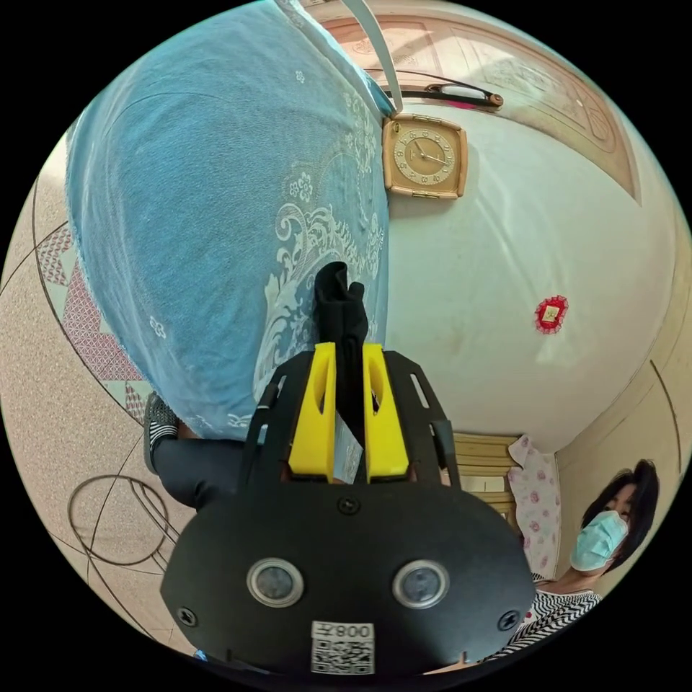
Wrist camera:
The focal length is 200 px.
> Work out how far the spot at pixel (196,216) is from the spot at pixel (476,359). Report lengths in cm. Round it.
Approximately 203 centimeters
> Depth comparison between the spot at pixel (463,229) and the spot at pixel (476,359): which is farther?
The spot at pixel (476,359)
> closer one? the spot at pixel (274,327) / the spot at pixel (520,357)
The spot at pixel (274,327)
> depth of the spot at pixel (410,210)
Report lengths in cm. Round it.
Approximately 106 centimeters
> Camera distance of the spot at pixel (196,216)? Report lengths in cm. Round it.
Approximately 12 centimeters
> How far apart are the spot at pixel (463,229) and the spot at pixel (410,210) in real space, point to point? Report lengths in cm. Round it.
Approximately 36 centimeters
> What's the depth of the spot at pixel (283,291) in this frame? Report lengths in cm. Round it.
Approximately 28 centimeters
